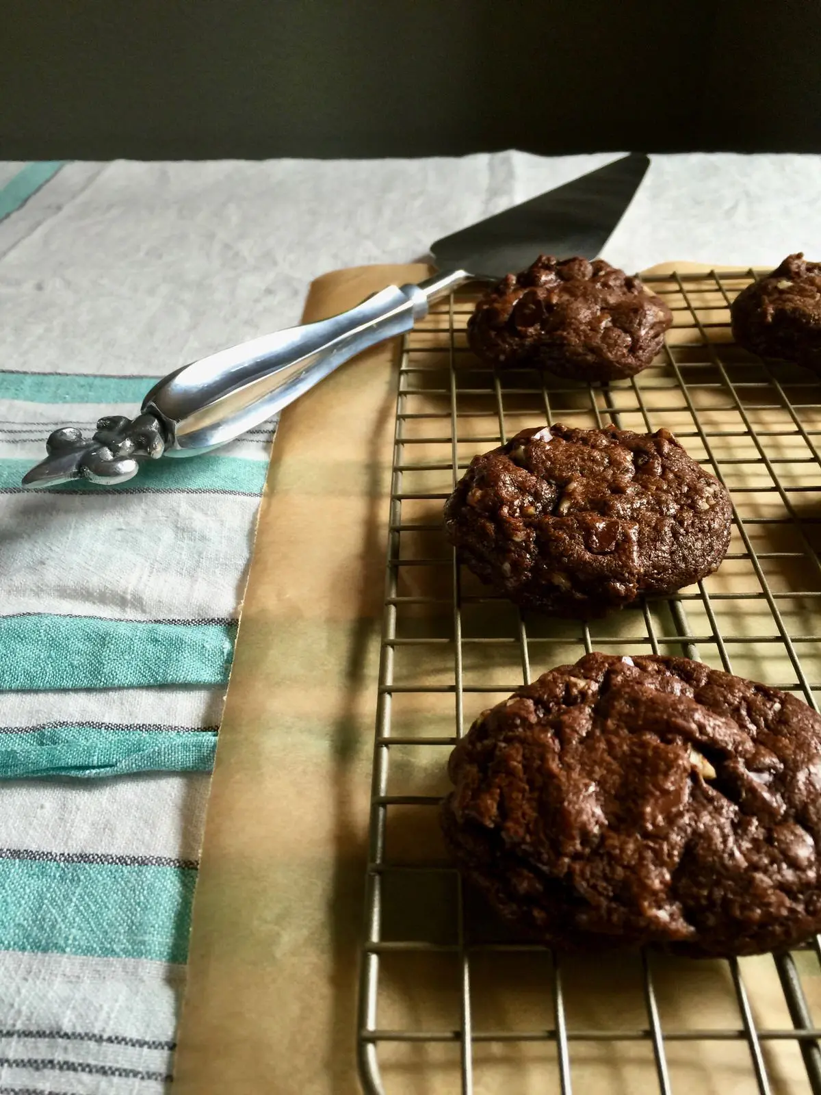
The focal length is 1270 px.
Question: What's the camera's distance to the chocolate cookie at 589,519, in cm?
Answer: About 33.6 cm from the camera.

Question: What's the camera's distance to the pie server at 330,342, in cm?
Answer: About 40.8 cm from the camera.

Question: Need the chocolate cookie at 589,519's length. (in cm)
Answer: Around 7.6 cm, longest side.

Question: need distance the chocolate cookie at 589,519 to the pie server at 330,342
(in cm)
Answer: approx 11.8 cm

